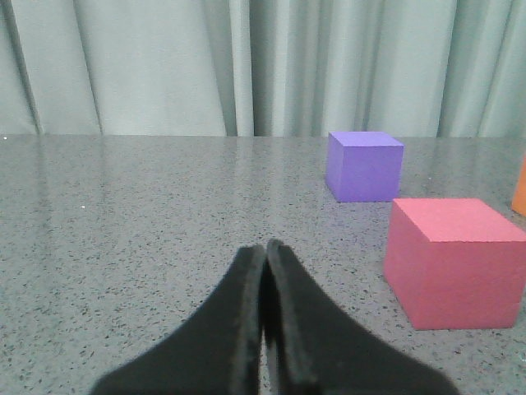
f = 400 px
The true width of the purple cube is eight centimetres.
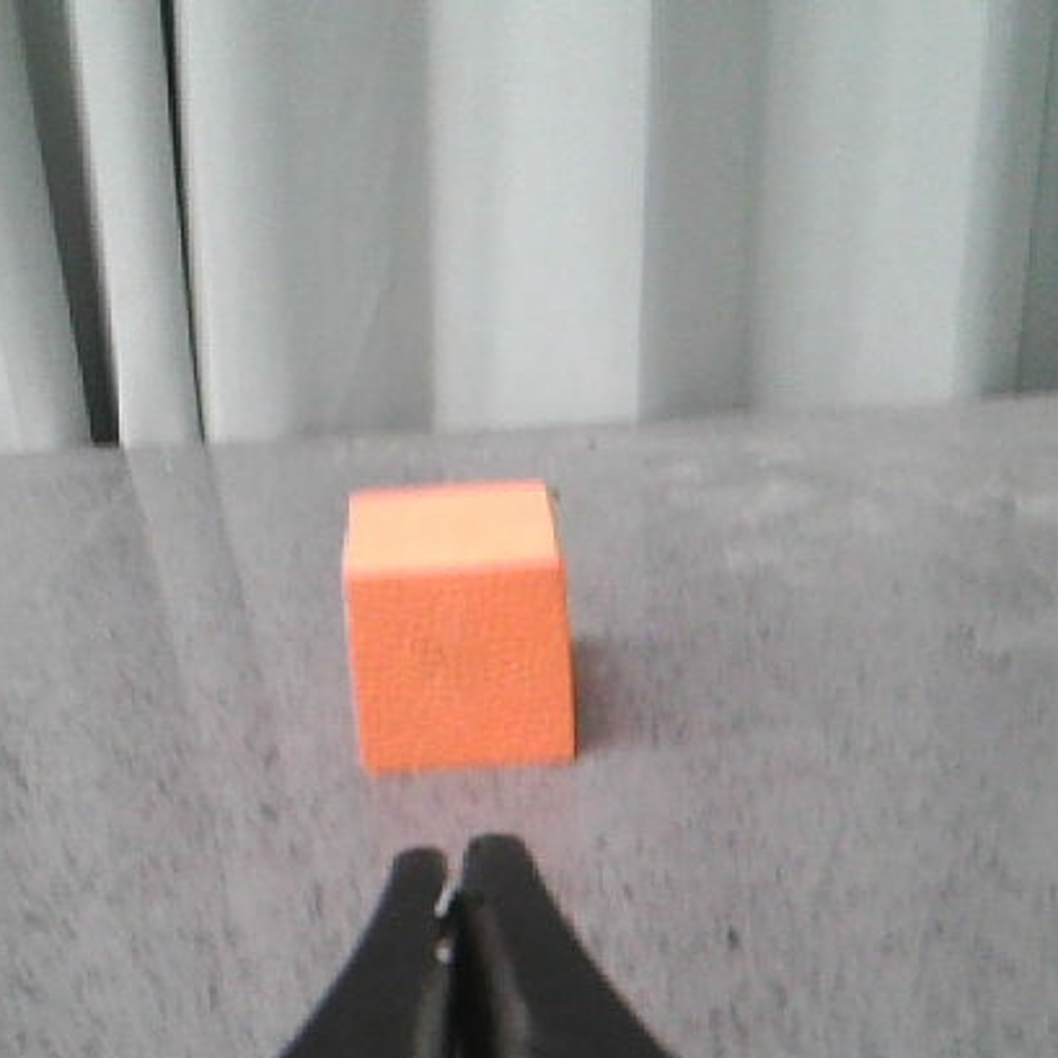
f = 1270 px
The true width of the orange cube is six centimetres.
